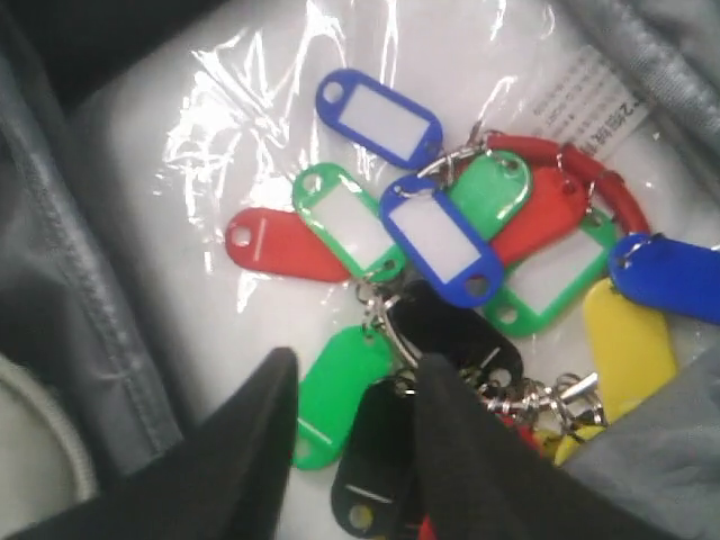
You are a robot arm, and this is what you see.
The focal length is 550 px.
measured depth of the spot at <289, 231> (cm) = 18
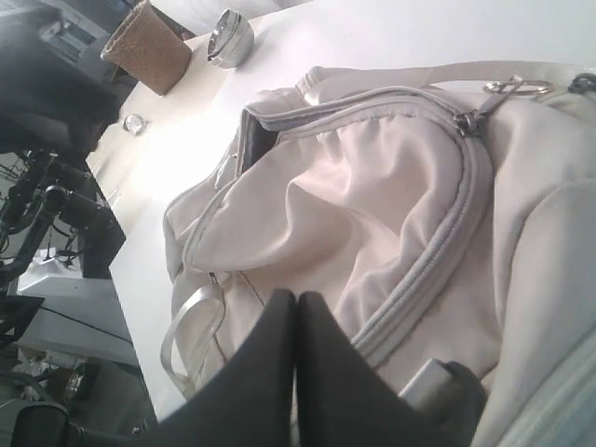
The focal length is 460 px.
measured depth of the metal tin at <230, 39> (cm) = 108
